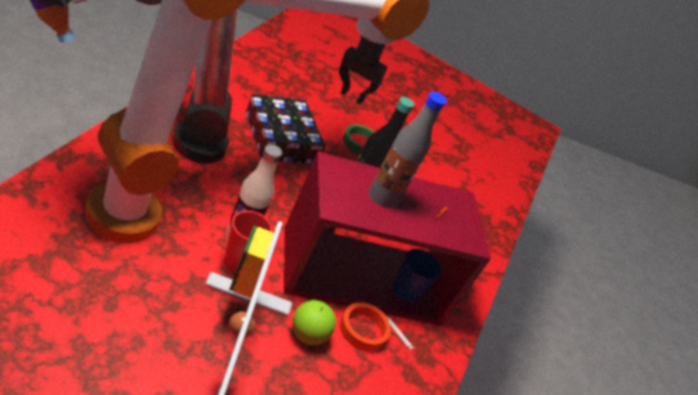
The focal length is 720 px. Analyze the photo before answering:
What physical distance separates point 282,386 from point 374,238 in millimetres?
458

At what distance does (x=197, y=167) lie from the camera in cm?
151.8

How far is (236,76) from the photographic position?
1821mm

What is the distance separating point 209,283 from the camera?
4.227 feet

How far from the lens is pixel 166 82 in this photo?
111.6cm

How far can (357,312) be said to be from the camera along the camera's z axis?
1.38m

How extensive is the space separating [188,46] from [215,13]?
7.4 cm

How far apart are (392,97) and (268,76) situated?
1.206 feet

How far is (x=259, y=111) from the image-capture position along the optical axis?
5.406 feet

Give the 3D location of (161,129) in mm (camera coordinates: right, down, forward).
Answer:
(-307, -112, 1176)

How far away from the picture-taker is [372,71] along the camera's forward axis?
4.569 feet

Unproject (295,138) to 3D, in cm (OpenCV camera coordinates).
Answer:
(-12.1, -13.3, 162.3)

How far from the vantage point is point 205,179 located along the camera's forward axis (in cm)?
150.1

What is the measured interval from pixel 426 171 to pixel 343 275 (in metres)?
0.50

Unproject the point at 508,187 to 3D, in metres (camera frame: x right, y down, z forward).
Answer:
(0.420, -0.027, 1.912)

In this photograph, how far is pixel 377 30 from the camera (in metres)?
1.32
